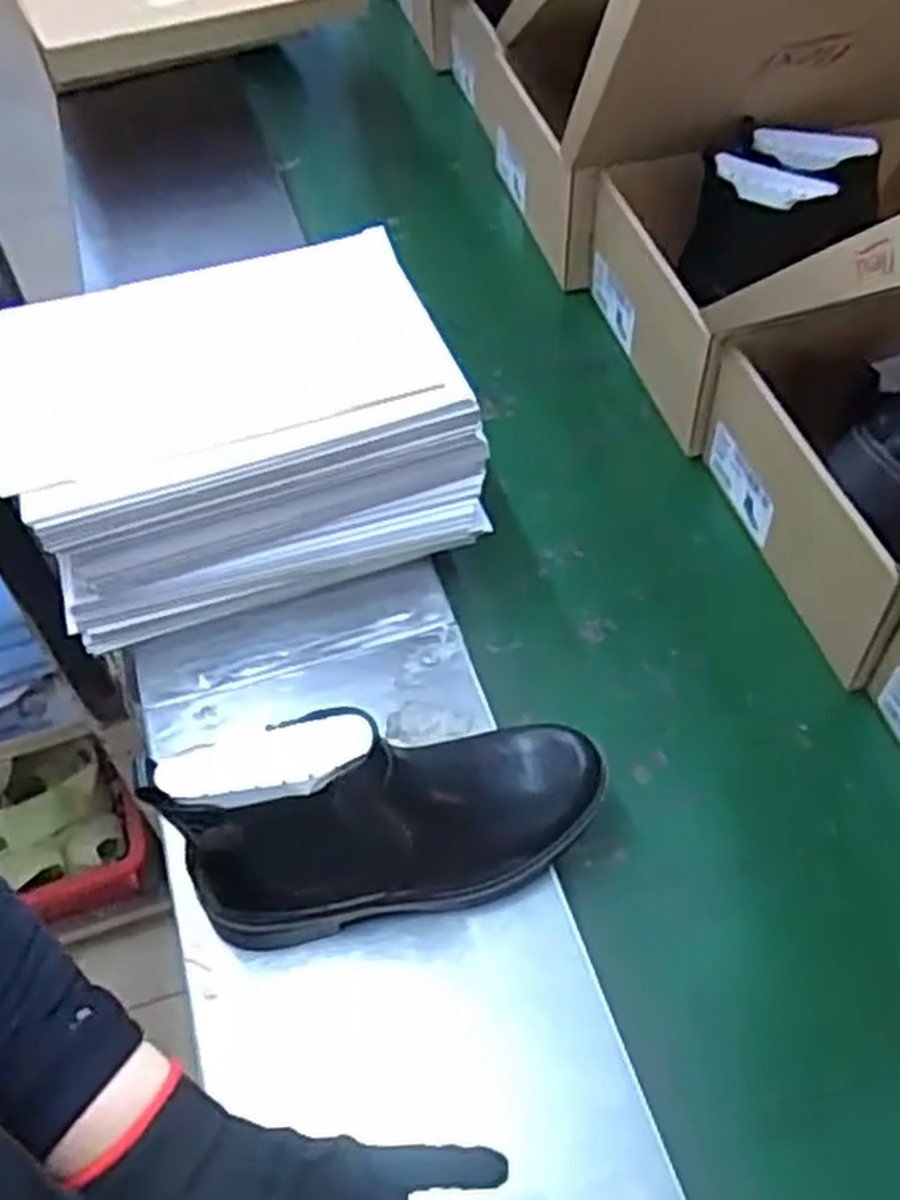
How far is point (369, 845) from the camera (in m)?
0.52
